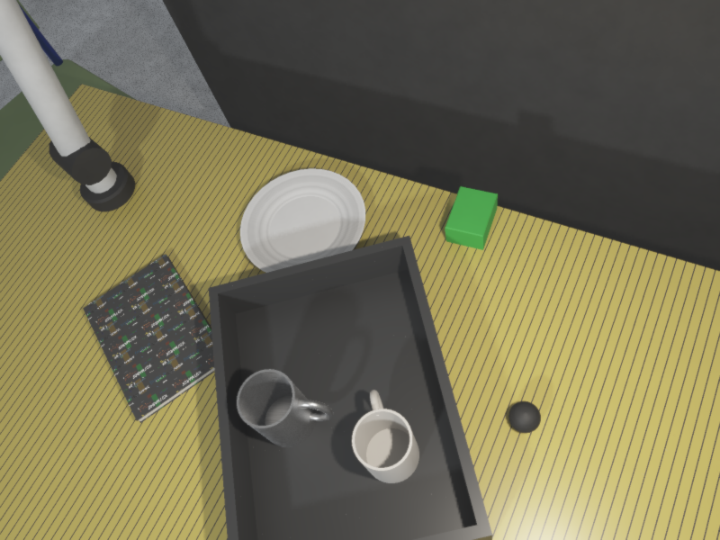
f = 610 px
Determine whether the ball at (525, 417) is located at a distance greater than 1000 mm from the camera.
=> nope
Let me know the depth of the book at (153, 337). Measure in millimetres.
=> 940 mm
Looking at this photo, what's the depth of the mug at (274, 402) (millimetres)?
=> 862 mm
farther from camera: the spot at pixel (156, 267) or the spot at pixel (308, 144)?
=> the spot at pixel (308, 144)
